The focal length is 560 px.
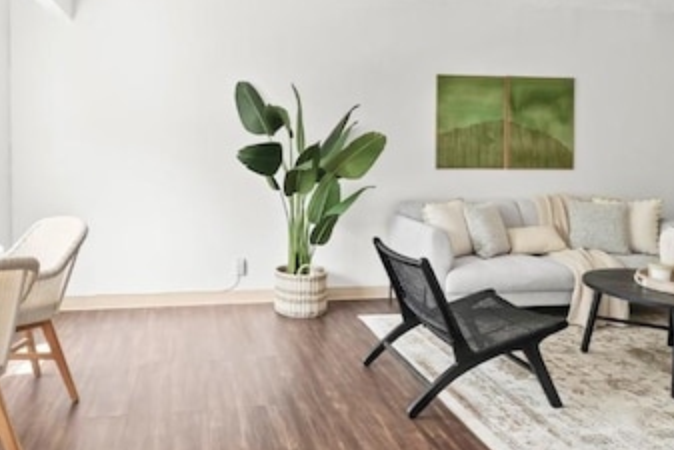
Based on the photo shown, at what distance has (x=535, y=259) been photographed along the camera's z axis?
4277 mm

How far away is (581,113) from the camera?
5.13m

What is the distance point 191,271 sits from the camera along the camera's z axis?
4423 millimetres

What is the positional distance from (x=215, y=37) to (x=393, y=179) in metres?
1.87

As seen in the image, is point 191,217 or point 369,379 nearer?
point 369,379

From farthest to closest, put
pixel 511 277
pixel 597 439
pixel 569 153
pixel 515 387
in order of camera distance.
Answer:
pixel 569 153, pixel 511 277, pixel 515 387, pixel 597 439

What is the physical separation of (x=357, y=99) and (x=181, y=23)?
154 centimetres

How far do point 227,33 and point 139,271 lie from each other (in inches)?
78.9

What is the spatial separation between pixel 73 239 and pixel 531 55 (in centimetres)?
407

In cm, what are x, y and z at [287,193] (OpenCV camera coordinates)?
(-37, -24, 400)

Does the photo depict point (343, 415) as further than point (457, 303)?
No

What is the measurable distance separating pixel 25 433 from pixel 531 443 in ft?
6.92

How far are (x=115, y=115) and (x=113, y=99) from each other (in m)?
0.12

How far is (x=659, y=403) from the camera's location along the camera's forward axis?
2.85 m

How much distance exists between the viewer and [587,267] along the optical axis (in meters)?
4.20

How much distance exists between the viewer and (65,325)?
3849 mm

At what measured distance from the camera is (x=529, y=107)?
4.99 metres

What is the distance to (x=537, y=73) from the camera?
4.99 m

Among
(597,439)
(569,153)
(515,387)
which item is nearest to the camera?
(597,439)

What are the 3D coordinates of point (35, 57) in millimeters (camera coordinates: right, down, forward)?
(-2285, -1268, 3966)

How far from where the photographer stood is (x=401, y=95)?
4731mm

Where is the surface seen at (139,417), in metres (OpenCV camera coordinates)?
(-0.91, 0.87, 2.56)

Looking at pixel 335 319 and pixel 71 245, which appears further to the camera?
pixel 335 319
